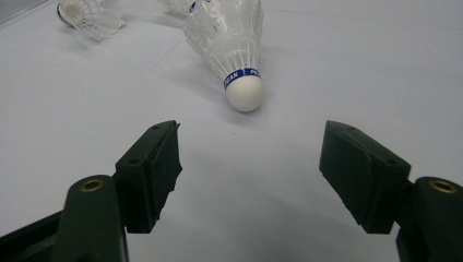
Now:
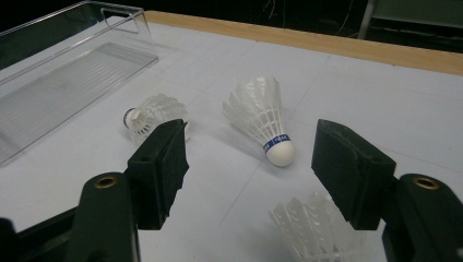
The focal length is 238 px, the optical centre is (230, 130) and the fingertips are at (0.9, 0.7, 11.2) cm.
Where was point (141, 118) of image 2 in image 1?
[76, 11]
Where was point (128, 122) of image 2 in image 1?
[62, 14]
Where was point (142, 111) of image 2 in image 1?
[75, 3]
